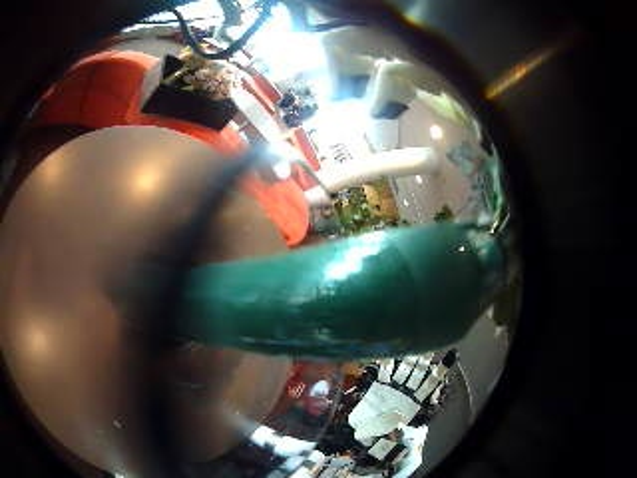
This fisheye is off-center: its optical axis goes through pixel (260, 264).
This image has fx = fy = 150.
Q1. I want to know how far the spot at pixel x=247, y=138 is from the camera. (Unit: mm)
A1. Estimated at 1792 mm.

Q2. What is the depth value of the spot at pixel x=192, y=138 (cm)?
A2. 27.2 cm from the camera.

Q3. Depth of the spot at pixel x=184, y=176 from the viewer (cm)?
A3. Roughly 26.2 cm from the viewpoint.

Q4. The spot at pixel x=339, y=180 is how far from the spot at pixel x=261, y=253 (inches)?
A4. Just about 121.3 in.

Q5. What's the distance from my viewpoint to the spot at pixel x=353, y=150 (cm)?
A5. Close to 327.0 cm.

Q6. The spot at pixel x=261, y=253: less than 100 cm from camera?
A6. Yes.

